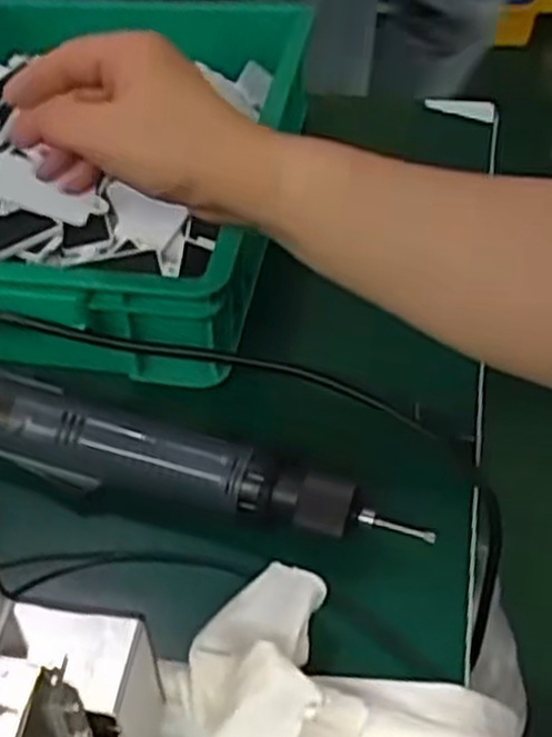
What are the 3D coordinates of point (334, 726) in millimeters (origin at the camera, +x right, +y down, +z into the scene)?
(25, 150, 358)

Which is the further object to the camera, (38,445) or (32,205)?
(32,205)

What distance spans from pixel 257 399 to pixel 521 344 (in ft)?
0.52

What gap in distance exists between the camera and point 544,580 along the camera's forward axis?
125.7 centimetres

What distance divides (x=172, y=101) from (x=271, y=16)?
0.29 metres

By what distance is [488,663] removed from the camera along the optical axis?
2.876 ft

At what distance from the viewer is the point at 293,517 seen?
0.42 metres

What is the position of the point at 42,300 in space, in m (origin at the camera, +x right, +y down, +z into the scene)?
(-0.126, -0.036, 0.473)

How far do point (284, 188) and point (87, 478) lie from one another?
17.3 cm

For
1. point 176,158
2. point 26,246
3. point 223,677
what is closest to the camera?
point 223,677

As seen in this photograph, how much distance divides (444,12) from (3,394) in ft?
3.39

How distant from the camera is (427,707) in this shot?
368 mm

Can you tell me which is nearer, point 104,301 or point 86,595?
point 86,595

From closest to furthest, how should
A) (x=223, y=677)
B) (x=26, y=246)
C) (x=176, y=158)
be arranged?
(x=223, y=677), (x=176, y=158), (x=26, y=246)

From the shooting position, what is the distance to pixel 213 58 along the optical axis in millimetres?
703

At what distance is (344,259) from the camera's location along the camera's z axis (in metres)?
0.42

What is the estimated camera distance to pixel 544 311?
1.301 feet

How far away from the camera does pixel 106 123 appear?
40.4 cm

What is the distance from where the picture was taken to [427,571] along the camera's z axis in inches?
16.74

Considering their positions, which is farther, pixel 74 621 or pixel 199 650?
pixel 74 621

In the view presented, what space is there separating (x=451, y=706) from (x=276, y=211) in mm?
233

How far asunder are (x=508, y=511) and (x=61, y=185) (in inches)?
36.54

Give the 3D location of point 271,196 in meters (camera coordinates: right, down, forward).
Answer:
(-0.003, -0.077, 0.409)
